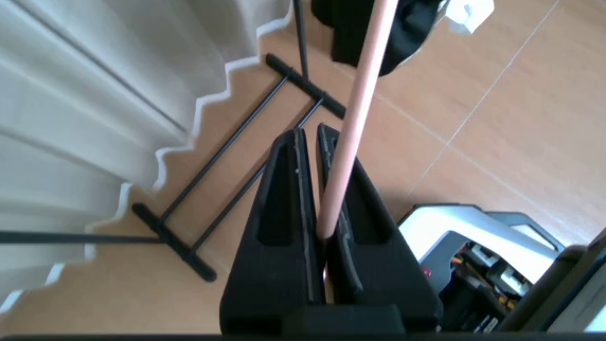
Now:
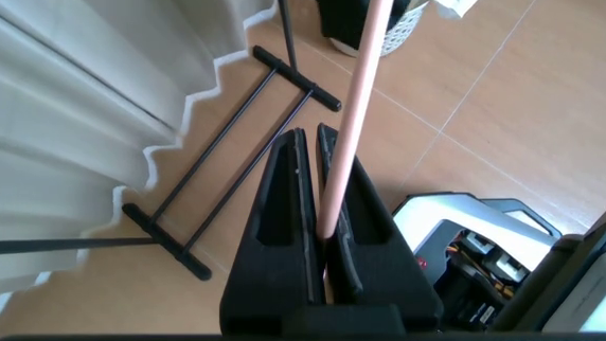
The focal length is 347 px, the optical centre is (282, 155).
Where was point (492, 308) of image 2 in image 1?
[495, 320]
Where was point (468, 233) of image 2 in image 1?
[473, 245]
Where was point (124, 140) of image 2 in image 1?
[135, 139]
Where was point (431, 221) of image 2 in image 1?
[437, 232]
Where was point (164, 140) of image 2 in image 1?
[176, 141]
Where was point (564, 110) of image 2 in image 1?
[571, 127]
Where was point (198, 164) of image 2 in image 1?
[208, 167]
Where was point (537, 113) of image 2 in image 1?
[545, 129]
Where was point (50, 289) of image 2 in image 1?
[59, 288]
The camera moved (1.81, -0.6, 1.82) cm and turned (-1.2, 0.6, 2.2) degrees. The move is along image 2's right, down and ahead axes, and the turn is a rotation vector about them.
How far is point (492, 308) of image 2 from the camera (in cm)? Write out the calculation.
In image 1: (495, 320)
Lens distortion: small
Corrected for the turn = (495, 320) rotated by (1.2, -0.6, -2.2) degrees = (494, 302)
Parallax in y = 302 − 308 = -6 px, too small to triangulate
Estimated depth ≈ 82.1 cm
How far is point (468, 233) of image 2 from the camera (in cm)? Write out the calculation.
In image 1: (473, 245)
Lens distortion: small
Corrected for the turn = (473, 245) rotated by (1.2, -0.6, -2.2) degrees = (470, 230)
Parallax in y = 230 − 233 = -3 px, too small to triangulate
Estimated depth ≈ 95.0 cm
